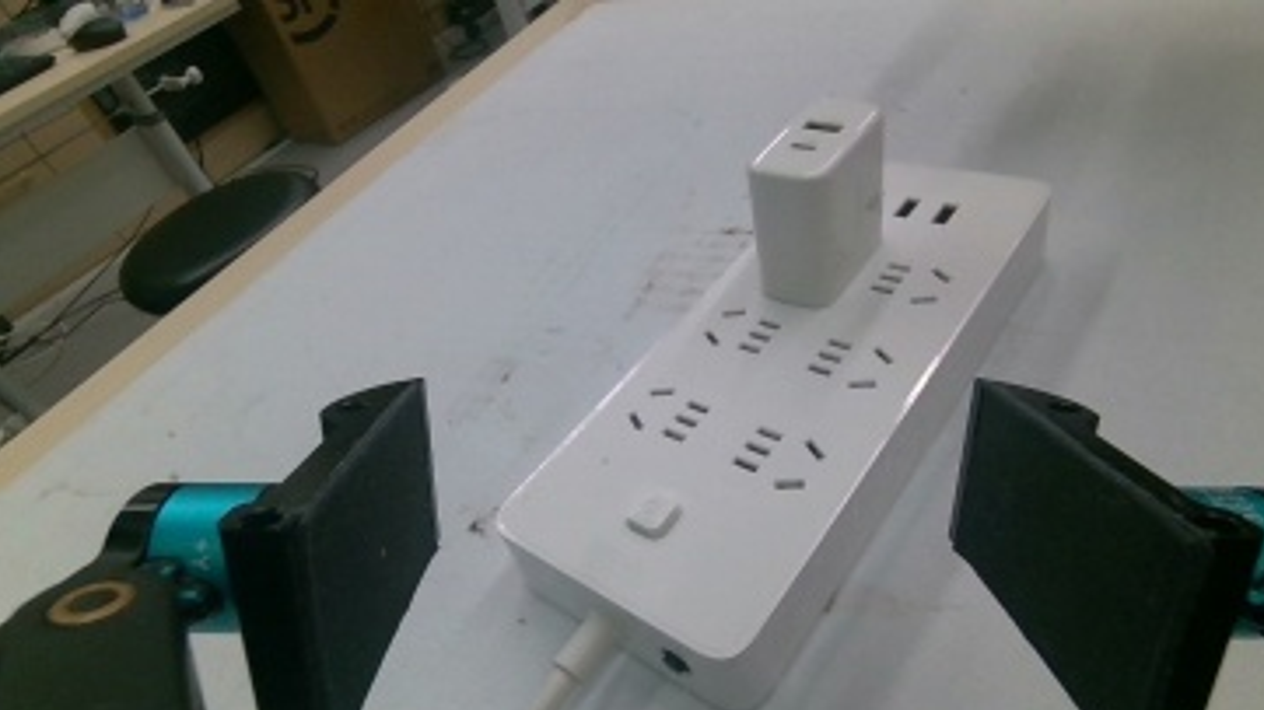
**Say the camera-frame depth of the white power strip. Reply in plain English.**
Measured from the camera, the white power strip is 0.20 m away.

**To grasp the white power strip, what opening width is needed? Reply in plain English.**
The span of the white power strip from edge to edge is 0.09 m.

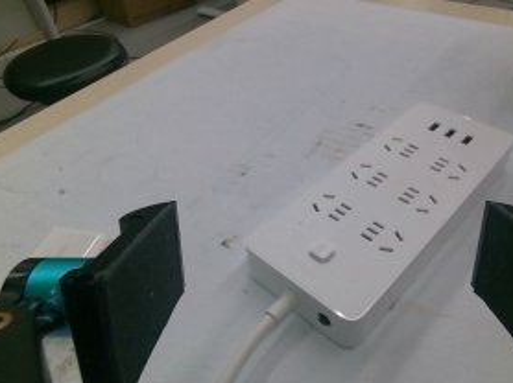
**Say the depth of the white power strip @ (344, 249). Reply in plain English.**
Measured from the camera, the white power strip @ (344, 249) is 0.24 m away.

